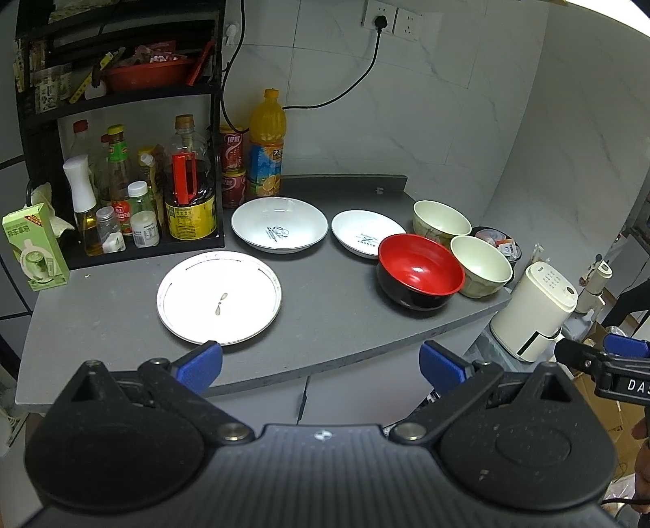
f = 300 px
<question>Between the spot at (x=492, y=262) and the spot at (x=573, y=226), which is further from where the shot was taken?</question>
<answer>The spot at (x=573, y=226)</answer>
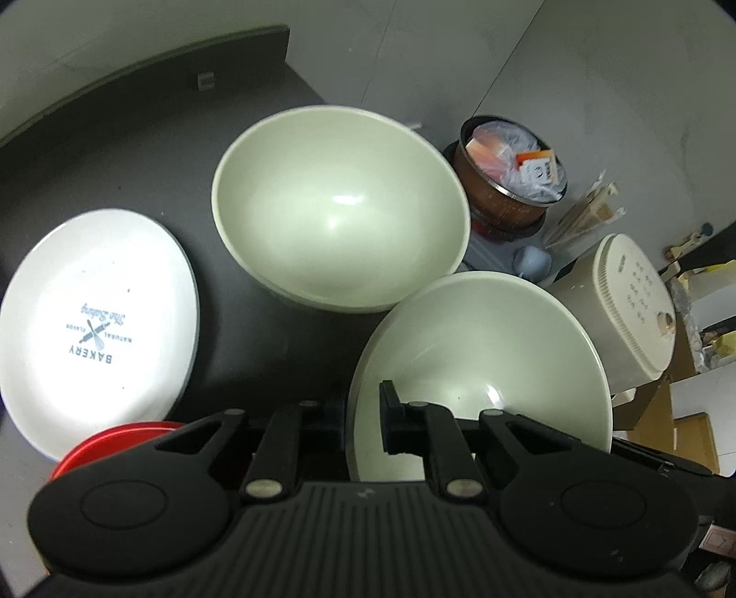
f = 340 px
<question>Between the spot at (x=399, y=365) and the spot at (x=313, y=57), which is further from where the shot was taken?</question>
<answer>The spot at (x=313, y=57)</answer>
